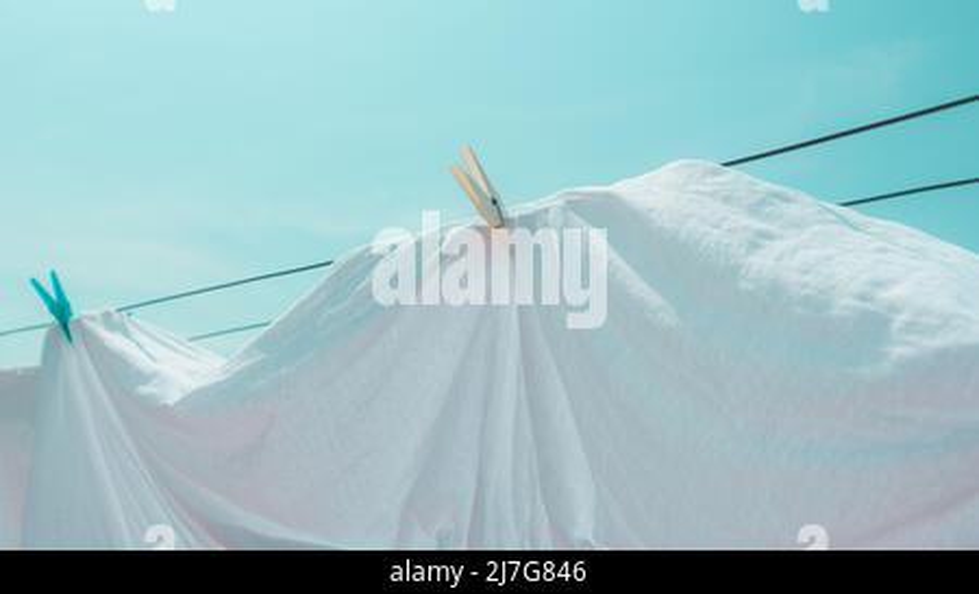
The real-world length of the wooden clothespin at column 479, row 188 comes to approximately 0.07 m.
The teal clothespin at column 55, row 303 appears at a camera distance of 1.10 m.
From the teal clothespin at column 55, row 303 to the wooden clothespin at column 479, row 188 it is 0.45 m.
